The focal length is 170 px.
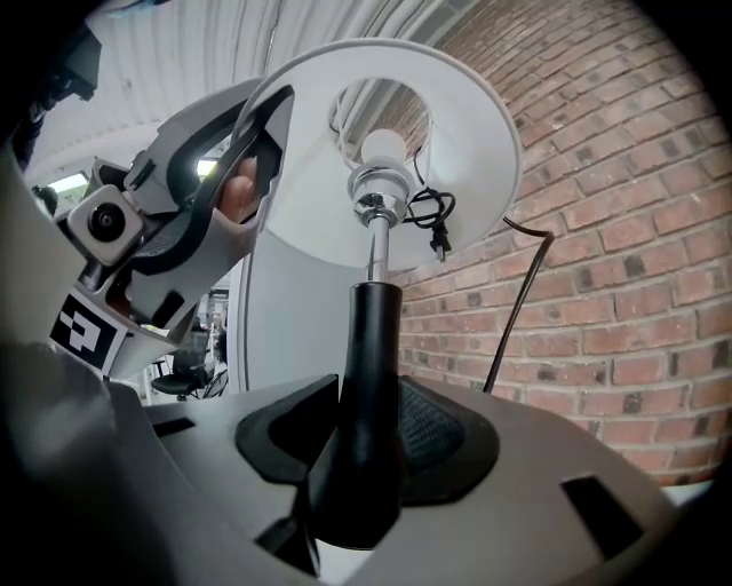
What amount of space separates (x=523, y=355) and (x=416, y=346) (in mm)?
356

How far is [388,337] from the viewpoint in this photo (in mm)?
98

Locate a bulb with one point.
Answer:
(383,148)

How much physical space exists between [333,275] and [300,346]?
295 mm

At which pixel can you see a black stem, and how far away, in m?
[366,389], 0.091 m

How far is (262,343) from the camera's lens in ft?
1.669

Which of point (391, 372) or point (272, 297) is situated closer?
point (391, 372)

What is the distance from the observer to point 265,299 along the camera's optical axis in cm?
53.9

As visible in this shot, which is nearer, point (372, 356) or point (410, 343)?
point (372, 356)

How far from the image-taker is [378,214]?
0.113 metres

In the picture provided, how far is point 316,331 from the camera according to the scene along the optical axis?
1.989 ft

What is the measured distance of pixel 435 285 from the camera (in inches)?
21.37

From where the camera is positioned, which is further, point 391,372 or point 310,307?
point 310,307

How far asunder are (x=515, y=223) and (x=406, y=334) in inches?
20.08

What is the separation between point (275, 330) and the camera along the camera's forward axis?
1.763ft

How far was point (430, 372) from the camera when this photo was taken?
1.737ft

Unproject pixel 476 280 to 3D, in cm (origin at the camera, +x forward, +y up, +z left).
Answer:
(41.3, 2.6, -29.1)

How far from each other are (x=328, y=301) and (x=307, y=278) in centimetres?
11.9

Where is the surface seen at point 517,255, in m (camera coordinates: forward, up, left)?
(0.316, 0.080, -0.344)
